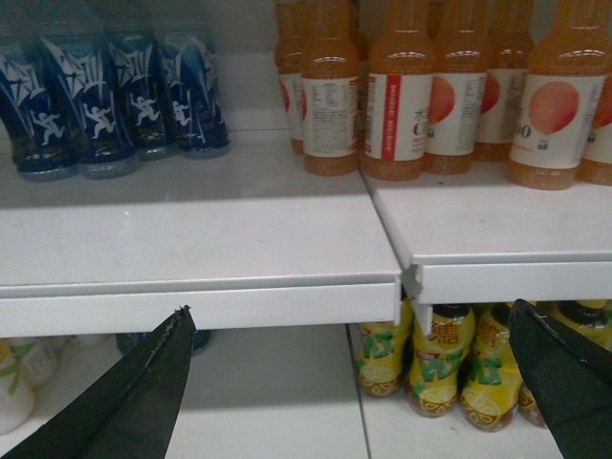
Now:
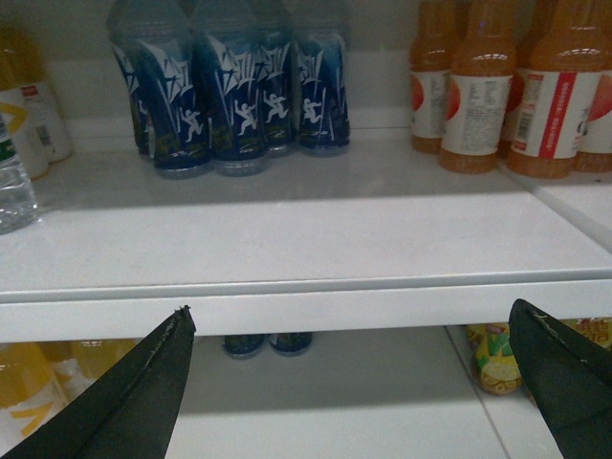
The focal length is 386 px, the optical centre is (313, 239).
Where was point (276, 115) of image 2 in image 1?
[147, 118]
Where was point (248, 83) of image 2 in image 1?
[97, 87]
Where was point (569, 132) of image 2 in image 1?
[405, 134]
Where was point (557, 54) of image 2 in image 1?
[387, 56]
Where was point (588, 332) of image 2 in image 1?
[439, 334]
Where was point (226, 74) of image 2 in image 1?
[69, 77]
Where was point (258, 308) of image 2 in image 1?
[30, 310]
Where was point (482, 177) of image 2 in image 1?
[336, 179]
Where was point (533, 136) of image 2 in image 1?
[374, 138]
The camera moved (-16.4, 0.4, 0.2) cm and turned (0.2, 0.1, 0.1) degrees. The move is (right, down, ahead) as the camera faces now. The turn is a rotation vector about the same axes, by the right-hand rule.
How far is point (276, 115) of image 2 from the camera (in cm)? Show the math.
Match in image 1: (147, 118)
Lens distortion: small
Without the rotation = (147, 118) rotated by (-0.2, -0.1, -0.1) degrees = (146, 120)
Shift in x = 146 - 276 = -130 px
Pixels from centre = 146 - 313 = -167 px
Depth = (focal length * move right - pixels from centre * move ahead) / shift = (386 * (-16.4) - (-167) * 0.2) / (-130) = (-6330.4 - (-33.4)) / (-130) = -6297 / (-130) = 48.4 cm
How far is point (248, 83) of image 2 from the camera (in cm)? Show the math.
Match in image 1: (97, 87)
Lens distortion: small
Without the rotation = (97, 87) rotated by (-0.2, -0.1, -0.1) degrees = (96, 89)
Shift in x = 96 - 248 = -152 px
Pixels from centre = 96 - 313 = -217 px
Depth = (focal length * move right - pixels from centre * move ahead) / shift = (386 * (-16.4) - (-217) * 0.2) / (-152) = (-6330.4 - (-43.4)) / (-152) = -6287 / (-152) = 41.4 cm
